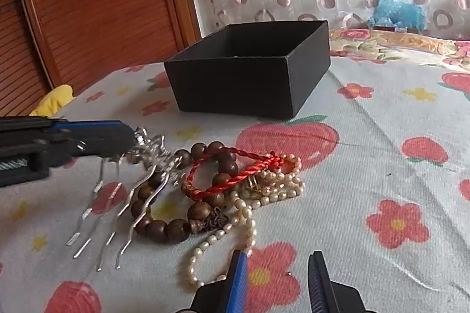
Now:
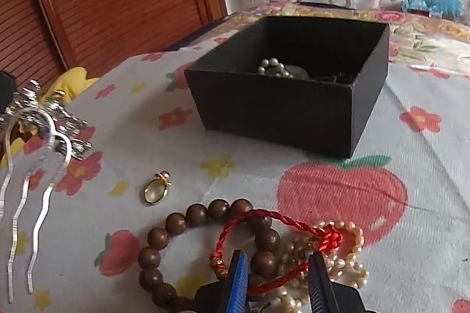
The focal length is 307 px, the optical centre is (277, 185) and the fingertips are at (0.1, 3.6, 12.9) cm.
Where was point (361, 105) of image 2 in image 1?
[300, 78]
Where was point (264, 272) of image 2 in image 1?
[223, 186]
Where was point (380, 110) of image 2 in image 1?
[321, 88]
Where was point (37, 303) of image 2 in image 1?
[34, 246]
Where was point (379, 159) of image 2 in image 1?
[317, 117]
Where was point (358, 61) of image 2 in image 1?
[296, 43]
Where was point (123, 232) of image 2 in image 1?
[112, 184]
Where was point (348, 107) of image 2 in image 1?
[285, 74]
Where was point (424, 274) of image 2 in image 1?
[352, 185]
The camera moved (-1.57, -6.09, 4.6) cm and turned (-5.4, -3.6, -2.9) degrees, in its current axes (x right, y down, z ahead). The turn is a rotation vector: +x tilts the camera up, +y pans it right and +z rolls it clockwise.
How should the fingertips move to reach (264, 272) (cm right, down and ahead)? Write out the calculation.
Same point in image 1: (223, 186)
Lens distortion: small
Without the rotation = (223, 186) rotated by (5.4, 3.6, 2.9) degrees = (243, 155)
Parallax in y = 155 - 272 = -117 px
Pixels from centre = 155 - 185 = -30 px
Depth = (focal length × move down - pixels from centre × move ahead) / parallax = (307 × (-6.09) - (-30) × 4.6) / (-117) = (-1869.63 - (-138)) / (-117) = -1731.63 / (-117) = 14.8 cm
Right of the camera = (x - centre x) × depth / focal length = (264 - 277) × 14.8 / 307 = -0.6 cm
Down from the camera = (y - centre y) × depth / focal length = (272 - 185) × 14.8 / 307 = 4.2 cm
From the fingertips = (right, down, depth) - fingertips = (-0.6, 4.2, 14.8) - (0.1, 3.6, 12.9) = (-0.7, 0.6, 1.9) cm
If I closed now, would that point be between the fingertips? no
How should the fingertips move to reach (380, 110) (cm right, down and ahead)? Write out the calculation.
Same point in image 1: (321, 88)
Lens distortion: small
Without the rotation = (321, 88) rotated by (5.4, 3.6, 2.9) degrees = (349, 57)
Parallax in y = 57 - 110 = -53 px
Pixels from centre = 57 - 185 = -128 px
Depth = (focal length × move down - pixels from centre × move ahead) / parallax = (307 × (-6.09) - (-128) × 4.6) / (-53) = (-1869.63 - (-588.8)) / (-53) = -1280.83 / (-53) = 24.2 cm
Right of the camera ≈ 8.6 cm
Down from the camera ≈ -6.3 cm
From the fingertips = (right, down, depth) - fingertips = (8.6, -6.3, 24.2) - (0.1, 3.6, 12.9) = (8.5, -9.9, 11.3) cm
If I closed now, would that point be between the fingertips? no
